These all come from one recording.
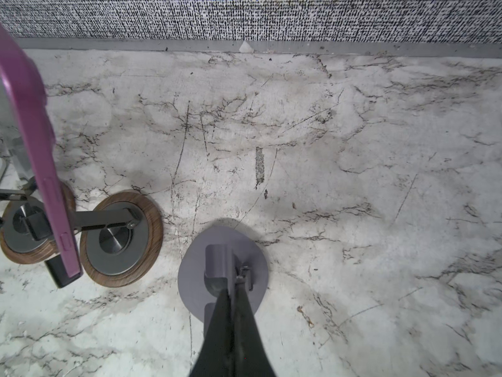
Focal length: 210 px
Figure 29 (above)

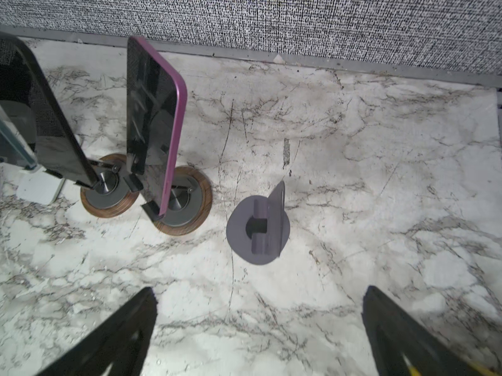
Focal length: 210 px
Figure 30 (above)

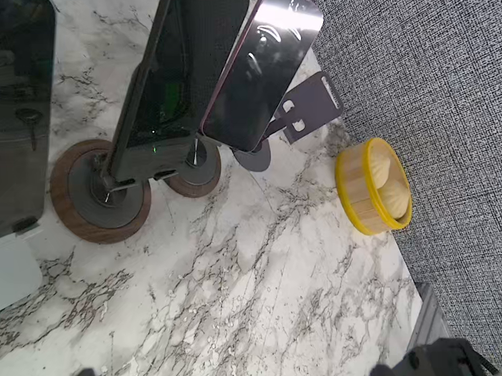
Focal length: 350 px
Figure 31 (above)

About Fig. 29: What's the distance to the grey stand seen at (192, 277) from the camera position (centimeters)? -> 21
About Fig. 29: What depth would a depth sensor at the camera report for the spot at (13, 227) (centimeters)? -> 22
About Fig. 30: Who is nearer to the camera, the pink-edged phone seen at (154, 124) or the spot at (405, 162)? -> pink-edged phone seen at (154, 124)
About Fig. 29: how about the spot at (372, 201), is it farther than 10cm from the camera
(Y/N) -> Y.
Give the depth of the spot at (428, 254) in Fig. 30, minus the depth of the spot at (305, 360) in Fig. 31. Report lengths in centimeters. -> -20
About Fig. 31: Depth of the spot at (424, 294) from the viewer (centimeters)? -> 80
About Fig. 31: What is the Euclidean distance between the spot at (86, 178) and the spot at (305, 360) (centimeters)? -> 34
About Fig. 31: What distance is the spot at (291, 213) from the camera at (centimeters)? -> 53
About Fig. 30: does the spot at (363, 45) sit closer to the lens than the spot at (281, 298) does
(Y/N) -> N.
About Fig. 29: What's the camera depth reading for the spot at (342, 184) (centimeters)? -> 23
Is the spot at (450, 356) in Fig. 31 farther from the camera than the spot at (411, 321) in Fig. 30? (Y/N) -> Y.
